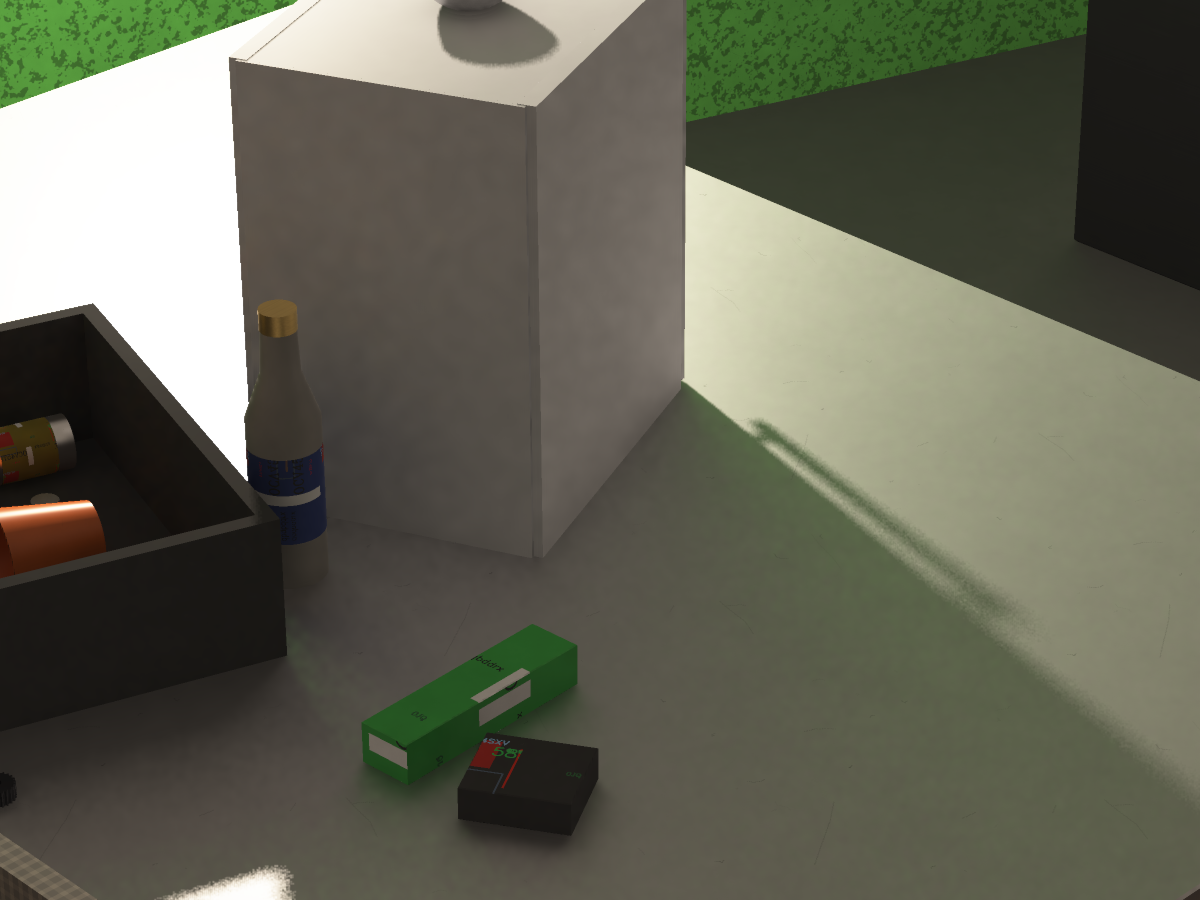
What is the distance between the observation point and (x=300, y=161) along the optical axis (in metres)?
2.93

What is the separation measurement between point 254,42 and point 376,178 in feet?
0.48

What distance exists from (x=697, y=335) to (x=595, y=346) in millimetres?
320

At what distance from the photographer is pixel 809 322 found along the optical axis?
3375 millimetres

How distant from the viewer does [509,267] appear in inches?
114.25

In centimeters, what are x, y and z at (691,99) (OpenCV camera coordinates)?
(13.8, -52.9, 575.5)

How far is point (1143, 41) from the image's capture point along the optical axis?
517.7 cm

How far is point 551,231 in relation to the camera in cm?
290.8

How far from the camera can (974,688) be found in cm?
285.1

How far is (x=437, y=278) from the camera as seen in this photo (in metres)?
2.93

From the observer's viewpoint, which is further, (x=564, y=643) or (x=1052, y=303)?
(x=1052, y=303)

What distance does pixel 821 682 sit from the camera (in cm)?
286.0

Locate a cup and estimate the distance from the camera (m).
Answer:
(48, 535), 2.931 m

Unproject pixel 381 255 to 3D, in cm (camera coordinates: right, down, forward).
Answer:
(-16.9, -15.0, 294.2)

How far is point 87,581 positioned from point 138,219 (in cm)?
84.3

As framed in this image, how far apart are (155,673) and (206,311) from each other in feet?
2.05

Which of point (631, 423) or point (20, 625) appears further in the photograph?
point (631, 423)

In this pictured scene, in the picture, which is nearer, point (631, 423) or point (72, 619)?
point (72, 619)
